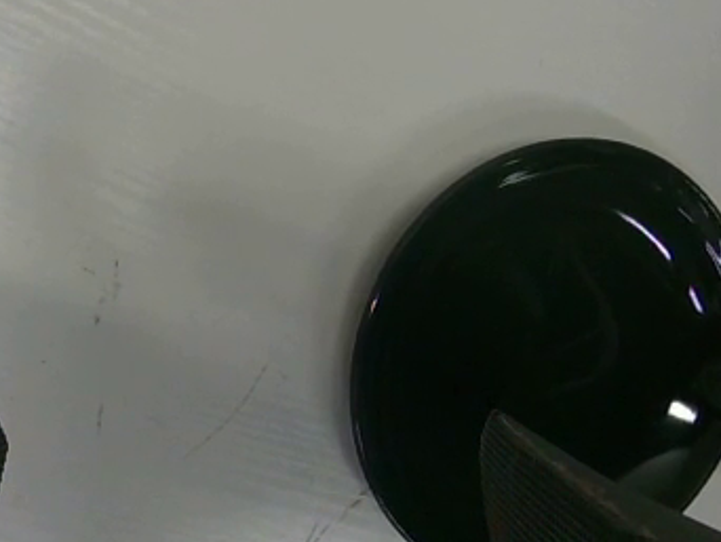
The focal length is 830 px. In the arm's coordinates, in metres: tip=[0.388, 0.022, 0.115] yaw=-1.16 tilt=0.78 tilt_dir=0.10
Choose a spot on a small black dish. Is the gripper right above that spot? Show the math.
Small black dish: at (561, 294)
Going straight down, the gripper lands at: (151, 340)
Error right in the picture ≈ 0.132 m
Error up in the picture ≈ 0.012 m
Picture right, in the arm's axes = (cos(yaw), sin(yaw)) = (cos(-1.16), sin(-1.16)) = (0.399, -0.917)
Picture up, in the arm's axes = (-sin(yaw), cos(yaw)) = (0.917, 0.399)
Move = error right × picture right + error up × picture up = 0.132 × (0.399, -0.917) + 0.012 × (0.917, 0.399) = (0.064, -0.116) m
New position = tip + move = (0.388, 0.022) + (0.064, -0.116) = (0.452, -0.094) m
Length of the move = √(0.064² + (-0.116)²) = 0.132 m
Lined up (within 0.02 m)? 0.132 ≥ 0.02, so no
